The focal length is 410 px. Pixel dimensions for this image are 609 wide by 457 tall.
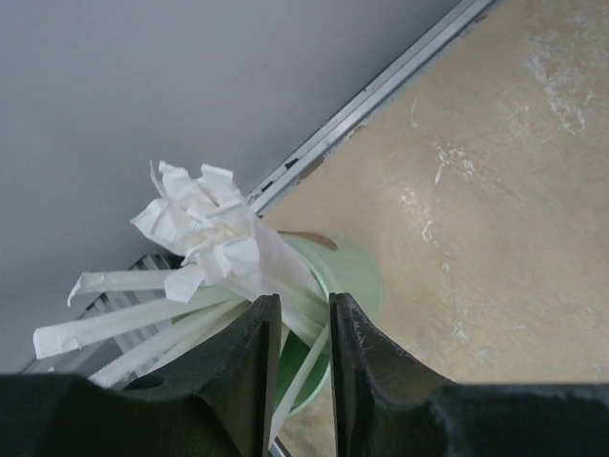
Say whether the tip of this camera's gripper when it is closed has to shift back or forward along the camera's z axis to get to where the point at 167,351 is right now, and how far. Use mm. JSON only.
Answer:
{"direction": "forward", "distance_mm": 82}

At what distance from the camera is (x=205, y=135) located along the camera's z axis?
323 millimetres

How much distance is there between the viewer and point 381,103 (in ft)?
1.224

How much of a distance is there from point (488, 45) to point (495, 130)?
7.3 centimetres

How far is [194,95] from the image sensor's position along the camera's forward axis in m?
0.278

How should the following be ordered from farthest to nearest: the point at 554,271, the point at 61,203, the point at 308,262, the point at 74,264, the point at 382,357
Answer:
the point at 74,264, the point at 554,271, the point at 61,203, the point at 308,262, the point at 382,357

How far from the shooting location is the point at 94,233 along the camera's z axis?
1.116 ft

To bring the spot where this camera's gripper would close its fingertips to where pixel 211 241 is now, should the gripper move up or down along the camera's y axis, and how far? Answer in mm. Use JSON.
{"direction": "up", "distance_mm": 21}

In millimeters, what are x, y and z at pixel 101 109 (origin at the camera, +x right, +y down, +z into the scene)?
(-116, -68, 240)

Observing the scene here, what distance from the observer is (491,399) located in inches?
1.24

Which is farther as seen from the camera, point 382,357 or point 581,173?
point 581,173

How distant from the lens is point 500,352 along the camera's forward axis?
32.4cm

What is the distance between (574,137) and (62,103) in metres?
0.351

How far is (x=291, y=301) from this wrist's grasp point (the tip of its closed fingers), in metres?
0.057

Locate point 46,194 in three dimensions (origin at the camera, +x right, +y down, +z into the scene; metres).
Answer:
(-0.165, -0.022, 0.270)

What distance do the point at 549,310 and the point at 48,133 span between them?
0.365 m

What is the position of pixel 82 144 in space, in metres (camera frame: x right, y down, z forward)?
(-0.133, -0.050, 0.252)

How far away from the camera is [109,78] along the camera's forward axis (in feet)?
0.736

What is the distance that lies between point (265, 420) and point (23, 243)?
0.268 m

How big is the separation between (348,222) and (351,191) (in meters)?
0.028

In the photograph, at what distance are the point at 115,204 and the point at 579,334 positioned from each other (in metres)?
0.376

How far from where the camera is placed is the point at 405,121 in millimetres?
354

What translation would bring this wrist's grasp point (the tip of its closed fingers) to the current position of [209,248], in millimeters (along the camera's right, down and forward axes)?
(-38, -18, 17)

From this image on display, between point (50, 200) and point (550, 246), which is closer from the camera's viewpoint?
point (50, 200)

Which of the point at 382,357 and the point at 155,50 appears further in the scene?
the point at 155,50

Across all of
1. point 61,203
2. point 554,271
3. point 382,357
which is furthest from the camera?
point 554,271

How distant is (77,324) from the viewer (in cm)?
20.2
